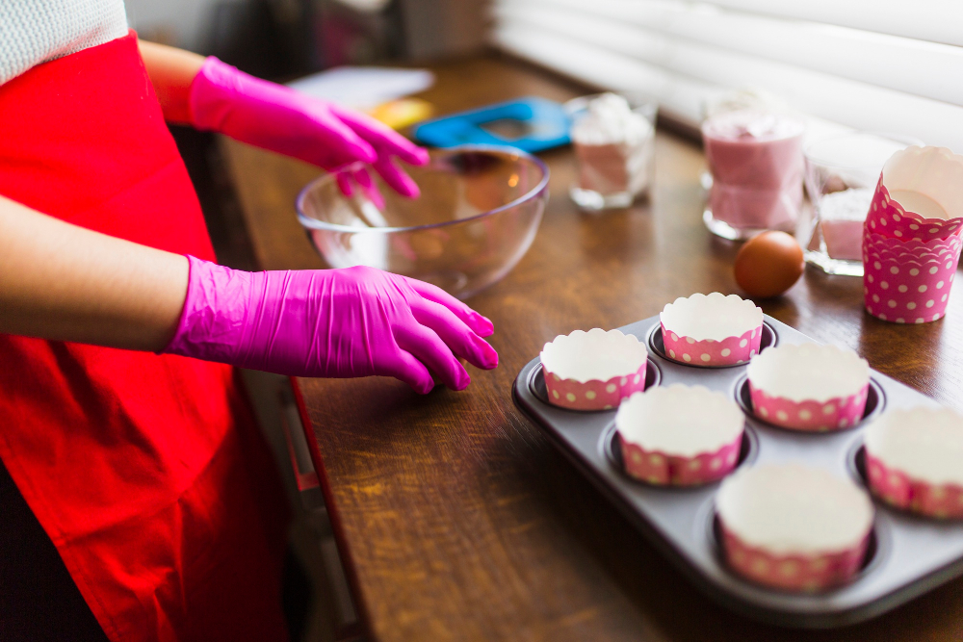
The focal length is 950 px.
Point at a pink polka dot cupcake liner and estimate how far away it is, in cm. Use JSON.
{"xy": [793, 526], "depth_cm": 43.0}
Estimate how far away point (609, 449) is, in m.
0.480
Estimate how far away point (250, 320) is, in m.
0.546
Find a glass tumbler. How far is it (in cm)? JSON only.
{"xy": [842, 195], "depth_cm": 66.0}
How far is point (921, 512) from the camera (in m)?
0.427
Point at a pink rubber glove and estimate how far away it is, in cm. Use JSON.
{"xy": [331, 325], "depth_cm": 55.2}
